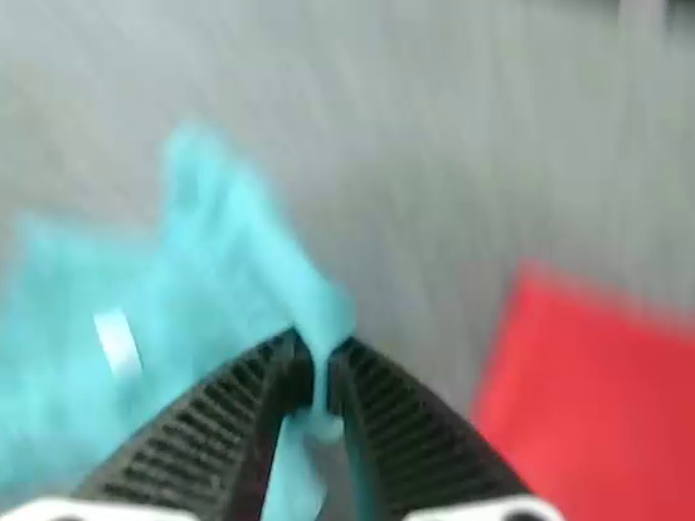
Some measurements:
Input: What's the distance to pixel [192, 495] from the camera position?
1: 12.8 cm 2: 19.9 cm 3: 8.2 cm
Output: 3
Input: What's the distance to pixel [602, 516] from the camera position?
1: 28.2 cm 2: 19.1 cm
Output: 1
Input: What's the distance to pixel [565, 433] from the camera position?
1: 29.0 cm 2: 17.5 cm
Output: 1
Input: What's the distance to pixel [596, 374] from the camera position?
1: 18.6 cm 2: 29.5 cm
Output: 2
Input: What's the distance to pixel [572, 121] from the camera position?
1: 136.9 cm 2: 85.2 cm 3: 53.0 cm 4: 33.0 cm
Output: 4
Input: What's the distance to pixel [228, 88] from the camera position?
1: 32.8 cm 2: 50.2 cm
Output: 1
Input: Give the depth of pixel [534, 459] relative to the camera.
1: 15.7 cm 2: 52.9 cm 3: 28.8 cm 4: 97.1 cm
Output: 3
